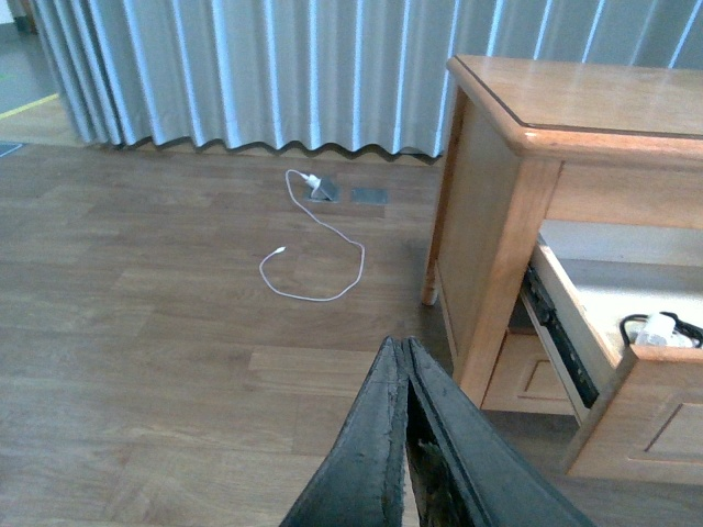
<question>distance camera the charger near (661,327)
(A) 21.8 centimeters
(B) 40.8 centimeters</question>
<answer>B</answer>
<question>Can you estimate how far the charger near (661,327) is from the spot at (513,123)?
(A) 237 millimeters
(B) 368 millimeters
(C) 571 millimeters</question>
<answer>A</answer>
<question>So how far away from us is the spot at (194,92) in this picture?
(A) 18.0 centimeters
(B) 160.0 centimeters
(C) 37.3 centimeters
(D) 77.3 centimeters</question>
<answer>B</answer>
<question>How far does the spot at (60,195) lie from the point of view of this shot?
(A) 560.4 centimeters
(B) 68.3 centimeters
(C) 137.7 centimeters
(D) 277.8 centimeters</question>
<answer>C</answer>
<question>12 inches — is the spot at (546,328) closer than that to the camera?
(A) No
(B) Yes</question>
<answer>A</answer>
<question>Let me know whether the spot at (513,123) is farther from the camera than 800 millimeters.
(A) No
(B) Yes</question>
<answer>A</answer>
